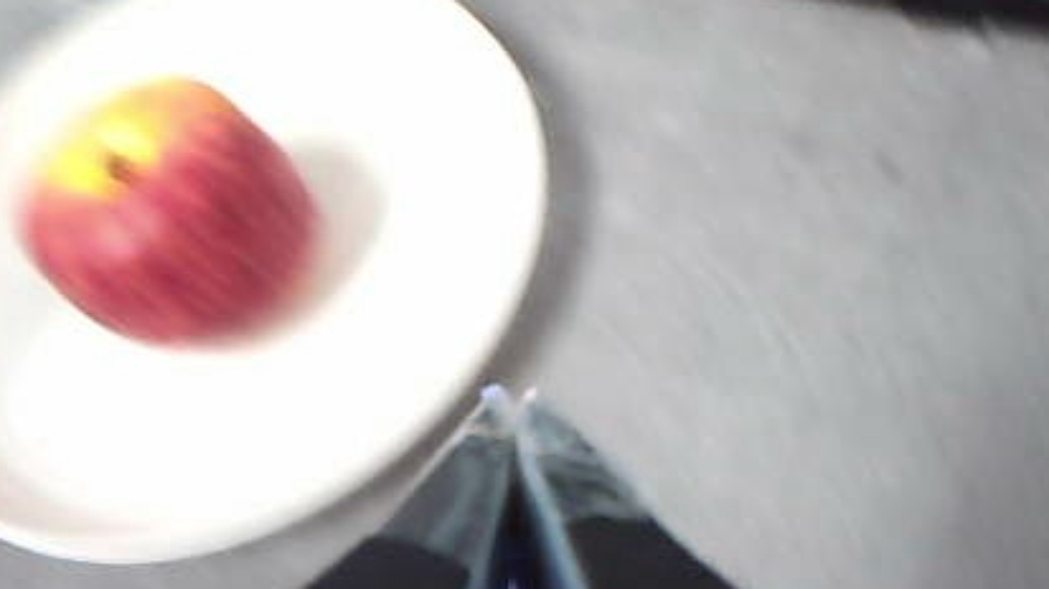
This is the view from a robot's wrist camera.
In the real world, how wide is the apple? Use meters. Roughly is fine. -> 0.07 m.
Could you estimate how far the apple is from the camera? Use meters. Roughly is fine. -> 0.28 m.
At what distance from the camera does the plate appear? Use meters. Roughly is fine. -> 0.32 m.
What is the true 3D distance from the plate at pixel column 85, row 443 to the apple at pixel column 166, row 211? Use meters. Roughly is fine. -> 0.08 m.
